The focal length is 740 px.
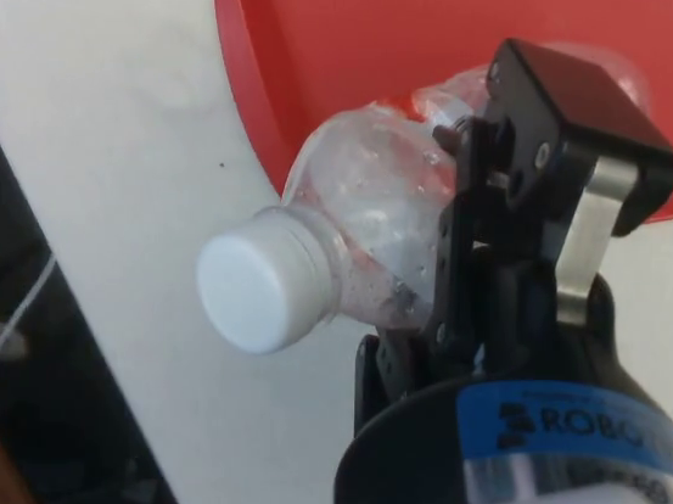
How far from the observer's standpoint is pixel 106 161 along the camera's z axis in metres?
0.54

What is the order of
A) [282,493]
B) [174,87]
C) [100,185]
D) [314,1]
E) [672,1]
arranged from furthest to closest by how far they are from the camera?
1. [282,493]
2. [100,185]
3. [174,87]
4. [314,1]
5. [672,1]

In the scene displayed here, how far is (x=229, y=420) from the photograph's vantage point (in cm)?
62.7

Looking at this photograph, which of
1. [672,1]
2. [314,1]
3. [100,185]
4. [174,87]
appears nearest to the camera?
[672,1]

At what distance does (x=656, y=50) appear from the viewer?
0.43 metres

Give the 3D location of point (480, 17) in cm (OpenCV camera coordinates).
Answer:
(8.5, -13.8, 44.3)

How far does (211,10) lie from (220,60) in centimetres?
3.1

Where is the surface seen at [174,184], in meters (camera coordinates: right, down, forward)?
(-0.116, -0.048, 0.539)

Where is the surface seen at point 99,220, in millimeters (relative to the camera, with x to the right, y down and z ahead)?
(-178, -23, 567)

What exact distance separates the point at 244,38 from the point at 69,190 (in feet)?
0.64

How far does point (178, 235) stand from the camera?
1.829 feet

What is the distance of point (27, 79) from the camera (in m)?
0.53

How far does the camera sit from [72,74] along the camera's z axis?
1.707 ft

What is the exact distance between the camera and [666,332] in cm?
50.5

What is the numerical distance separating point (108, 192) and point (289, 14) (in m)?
0.19

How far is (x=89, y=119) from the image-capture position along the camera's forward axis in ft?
1.75

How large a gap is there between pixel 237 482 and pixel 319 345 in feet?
0.57

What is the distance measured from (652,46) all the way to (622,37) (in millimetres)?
18

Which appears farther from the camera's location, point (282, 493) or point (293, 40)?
point (282, 493)

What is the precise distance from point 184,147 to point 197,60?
0.06 m

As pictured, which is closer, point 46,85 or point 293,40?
point 293,40

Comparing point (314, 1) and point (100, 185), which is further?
point (100, 185)

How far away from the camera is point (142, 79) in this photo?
0.51m
